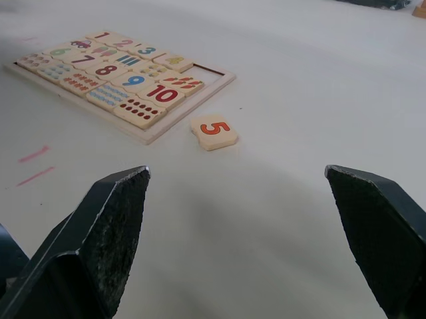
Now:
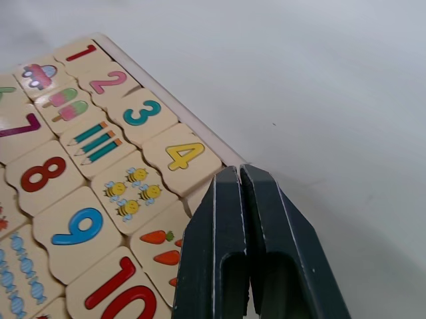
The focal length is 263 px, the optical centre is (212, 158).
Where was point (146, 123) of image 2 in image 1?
[151, 53]
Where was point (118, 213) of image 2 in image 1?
[150, 76]
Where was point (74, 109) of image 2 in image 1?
[109, 52]
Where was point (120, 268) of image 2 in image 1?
[158, 87]
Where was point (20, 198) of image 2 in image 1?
[99, 77]
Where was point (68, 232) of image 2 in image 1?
[129, 82]
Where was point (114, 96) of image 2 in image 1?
[129, 47]
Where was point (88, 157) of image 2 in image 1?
[126, 64]
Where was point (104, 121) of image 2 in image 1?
[128, 54]
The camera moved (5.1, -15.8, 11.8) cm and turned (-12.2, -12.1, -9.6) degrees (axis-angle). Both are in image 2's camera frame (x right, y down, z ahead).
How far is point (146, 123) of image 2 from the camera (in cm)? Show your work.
In image 1: (151, 53)
Lens distortion: small
Corrected for the turn = (151, 53) rotated by (12.2, 12.1, 9.6) degrees = (229, -21)
Shift in y = -21 − 123 = -144 px
Pixels from centre = -21 − 158 = -179 px
Depth = (focal length × move down − pixels from centre × move ahead) ÷ shift = (263 × (-15.8) − (-179) × 11.8) ÷ (-144) = (-4155.4 − (-2112.2)) ÷ (-144) = -2043.2 ÷ (-144) = 14.2 cm
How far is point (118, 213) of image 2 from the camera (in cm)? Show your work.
In image 1: (150, 76)
Lens distortion: small
Corrected for the turn = (150, 76) rotated by (12.2, 12.1, 9.6) degrees = (224, 6)
Shift in y = 6 − 213 = -207 px
Pixels from centre = 6 − 158 = -152 px
Depth = (focal length × move down − pixels from centre × move ahead) ÷ shift = (263 × (-15.8) − (-152) × 11.8) ÷ (-207) = (-4155.4 − (-1793.6)) ÷ (-207) = -2361.8 ÷ (-207) = 11.4 cm
